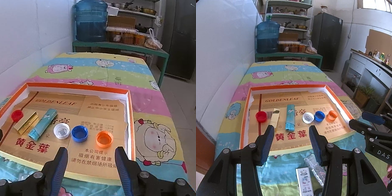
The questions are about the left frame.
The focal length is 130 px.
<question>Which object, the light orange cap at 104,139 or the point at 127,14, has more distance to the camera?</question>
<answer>The point at 127,14 is more distant.</answer>
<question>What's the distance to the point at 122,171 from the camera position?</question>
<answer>Looks like 0.085 m.</answer>
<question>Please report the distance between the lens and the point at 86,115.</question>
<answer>0.278 m from the camera.</answer>
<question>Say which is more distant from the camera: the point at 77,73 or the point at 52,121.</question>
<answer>The point at 77,73 is farther.</answer>
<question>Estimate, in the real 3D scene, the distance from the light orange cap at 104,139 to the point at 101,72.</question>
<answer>It comes to 0.318 m.</answer>
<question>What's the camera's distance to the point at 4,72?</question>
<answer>About 0.332 m.</answer>
